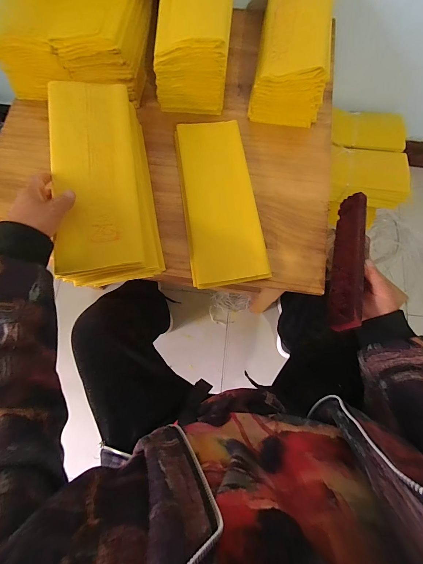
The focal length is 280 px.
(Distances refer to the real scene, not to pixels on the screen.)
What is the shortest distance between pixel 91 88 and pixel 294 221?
407 mm

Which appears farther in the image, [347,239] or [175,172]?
[175,172]

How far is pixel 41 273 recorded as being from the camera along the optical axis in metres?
0.321

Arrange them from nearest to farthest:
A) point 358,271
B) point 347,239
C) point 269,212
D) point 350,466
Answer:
1. point 350,466
2. point 358,271
3. point 347,239
4. point 269,212

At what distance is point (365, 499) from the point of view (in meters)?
0.213

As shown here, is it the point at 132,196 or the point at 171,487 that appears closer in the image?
the point at 171,487

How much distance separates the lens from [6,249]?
296mm

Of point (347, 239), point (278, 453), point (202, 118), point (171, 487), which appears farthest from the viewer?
point (202, 118)

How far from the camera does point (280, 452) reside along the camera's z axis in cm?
27.4

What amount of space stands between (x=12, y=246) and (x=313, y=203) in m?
0.469

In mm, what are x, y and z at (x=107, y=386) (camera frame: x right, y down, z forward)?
(-175, 175, 464)

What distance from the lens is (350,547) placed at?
179mm

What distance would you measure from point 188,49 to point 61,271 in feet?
1.328

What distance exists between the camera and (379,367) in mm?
380

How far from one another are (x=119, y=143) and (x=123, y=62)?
18.4 centimetres

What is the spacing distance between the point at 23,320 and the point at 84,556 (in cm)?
21.2

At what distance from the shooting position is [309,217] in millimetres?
507

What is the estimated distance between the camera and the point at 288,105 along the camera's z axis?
0.527m

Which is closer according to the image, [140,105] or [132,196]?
[132,196]

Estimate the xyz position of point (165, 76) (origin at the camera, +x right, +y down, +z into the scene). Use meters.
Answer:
(-0.083, -0.371, 0.501)

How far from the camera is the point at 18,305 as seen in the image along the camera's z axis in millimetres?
289

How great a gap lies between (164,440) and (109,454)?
218mm

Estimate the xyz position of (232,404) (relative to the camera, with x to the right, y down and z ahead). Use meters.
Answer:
(0.030, 0.175, 0.398)
